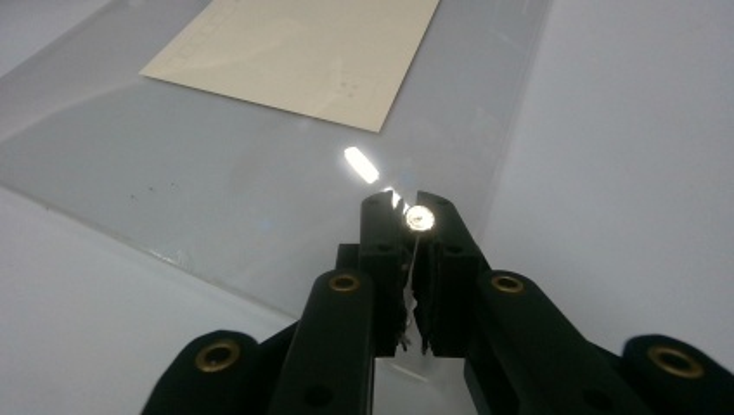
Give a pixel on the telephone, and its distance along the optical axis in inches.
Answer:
I don't see any telephone in this image.
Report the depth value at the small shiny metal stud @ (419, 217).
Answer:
That's 3.6 in.
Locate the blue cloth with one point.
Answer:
I can't spot any blue cloth.
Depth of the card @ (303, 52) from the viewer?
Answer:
Estimated at 8.2 in.
